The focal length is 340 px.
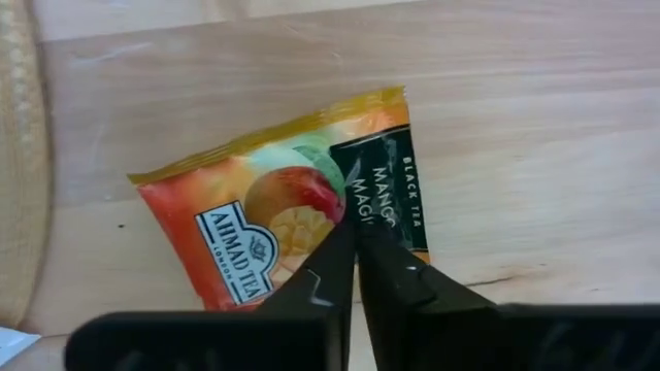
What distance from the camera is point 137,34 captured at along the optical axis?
69 millimetres

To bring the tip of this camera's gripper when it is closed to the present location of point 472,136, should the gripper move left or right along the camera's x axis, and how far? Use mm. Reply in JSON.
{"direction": "right", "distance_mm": 27}

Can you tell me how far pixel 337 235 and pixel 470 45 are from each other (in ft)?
0.191

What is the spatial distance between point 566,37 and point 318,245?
8.2cm

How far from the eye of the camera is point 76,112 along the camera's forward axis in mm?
73

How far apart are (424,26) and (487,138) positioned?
3.4 centimetres

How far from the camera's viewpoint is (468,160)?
0.091 meters

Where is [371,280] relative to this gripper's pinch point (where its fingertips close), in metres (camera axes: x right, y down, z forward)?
(0.000, 0.006, -0.024)

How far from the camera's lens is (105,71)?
0.070 meters

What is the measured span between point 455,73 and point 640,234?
88 mm

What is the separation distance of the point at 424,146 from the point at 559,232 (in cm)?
5.6

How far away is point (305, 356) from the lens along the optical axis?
0.035 meters

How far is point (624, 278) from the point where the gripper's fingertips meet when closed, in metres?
0.093

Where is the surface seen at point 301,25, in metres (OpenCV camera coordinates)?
(-0.006, -0.034, 0.073)

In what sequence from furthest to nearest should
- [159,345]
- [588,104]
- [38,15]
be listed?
[588,104]
[38,15]
[159,345]

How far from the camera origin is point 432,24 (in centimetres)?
7.7

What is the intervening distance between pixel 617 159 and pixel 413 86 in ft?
0.225

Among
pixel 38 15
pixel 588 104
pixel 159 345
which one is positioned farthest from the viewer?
pixel 588 104

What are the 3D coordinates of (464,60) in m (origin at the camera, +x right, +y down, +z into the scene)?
(0.033, -0.030, 0.081)

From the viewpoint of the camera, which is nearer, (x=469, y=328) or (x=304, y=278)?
(x=469, y=328)

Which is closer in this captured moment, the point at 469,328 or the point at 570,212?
the point at 469,328

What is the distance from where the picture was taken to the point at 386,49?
0.077 meters

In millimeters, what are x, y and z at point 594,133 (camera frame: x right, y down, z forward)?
(75, -14, 93)

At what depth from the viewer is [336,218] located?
0.286 ft

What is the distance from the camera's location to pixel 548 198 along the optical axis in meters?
0.099

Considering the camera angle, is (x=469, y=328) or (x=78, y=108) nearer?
(x=469, y=328)
